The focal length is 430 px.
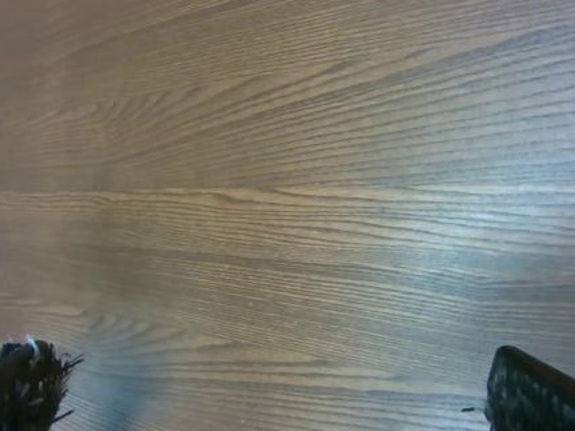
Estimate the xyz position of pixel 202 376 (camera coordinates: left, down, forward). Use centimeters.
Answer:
(9.6, 18.1, 48.6)

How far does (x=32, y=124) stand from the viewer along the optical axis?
0.66m

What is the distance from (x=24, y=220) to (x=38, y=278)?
96 millimetres

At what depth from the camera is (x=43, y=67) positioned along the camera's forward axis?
0.66 meters

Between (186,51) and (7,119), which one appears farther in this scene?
(7,119)

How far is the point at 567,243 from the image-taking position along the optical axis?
319 mm

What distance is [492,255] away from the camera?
1.129 ft

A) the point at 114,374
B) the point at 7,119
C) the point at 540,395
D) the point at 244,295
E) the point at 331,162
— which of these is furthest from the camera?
the point at 7,119

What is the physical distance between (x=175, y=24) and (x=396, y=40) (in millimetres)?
280

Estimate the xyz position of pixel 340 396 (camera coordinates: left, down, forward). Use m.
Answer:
(-0.049, 0.168, 0.404)

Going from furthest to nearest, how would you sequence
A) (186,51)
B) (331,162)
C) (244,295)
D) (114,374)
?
(114,374) → (186,51) → (244,295) → (331,162)

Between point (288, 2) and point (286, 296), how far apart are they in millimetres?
301

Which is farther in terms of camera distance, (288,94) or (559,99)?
(288,94)

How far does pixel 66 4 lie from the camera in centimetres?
63.0

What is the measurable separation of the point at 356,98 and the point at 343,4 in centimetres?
9.4

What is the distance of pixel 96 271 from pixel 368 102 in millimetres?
419

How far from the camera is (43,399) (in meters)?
0.08

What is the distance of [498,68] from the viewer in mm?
344

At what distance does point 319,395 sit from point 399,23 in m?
0.35

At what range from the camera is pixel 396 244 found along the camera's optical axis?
0.38m

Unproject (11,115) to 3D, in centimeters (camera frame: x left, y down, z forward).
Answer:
(45.5, -16.5, 69.7)

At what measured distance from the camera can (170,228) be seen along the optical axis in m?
0.52
